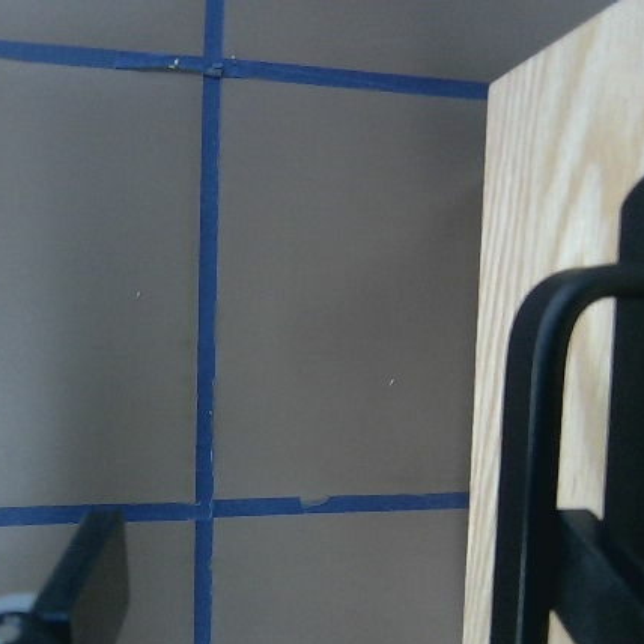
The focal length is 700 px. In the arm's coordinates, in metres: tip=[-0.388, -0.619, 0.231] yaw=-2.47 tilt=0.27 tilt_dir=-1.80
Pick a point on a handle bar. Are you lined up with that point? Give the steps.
Handle bar: pixel (530, 497)
Going straight down, the gripper lands at: (227, 413)
Error right in the image ≈ 0.032 m
Error up in the image ≈ 0.012 m (measured in the arm's xy plane; from this camera angle, the point appears below the landing spot)
Image right, in the arm's axes = (cos(yaw), sin(yaw)) = (cos(-2.47), sin(-2.47)) = (-0.783, -0.622)
Image up, in the arm's axes = (-sin(yaw), cos(yaw)) = (0.622, -0.783)
Move = error right * image right + error up * image up = 0.032 * (-0.783, -0.622) + 0.012 * (0.622, -0.783) = (-0.018, -0.029) m
New position = tip + move = (-0.388, -0.619) + (-0.018, -0.029) = (-0.406, -0.648) m
Distance to move = sqrt((-0.018)^2 + (-0.029)^2) = 0.034 m
Lined up (within 0.02 m)? 0.034 >= 0.02, so no
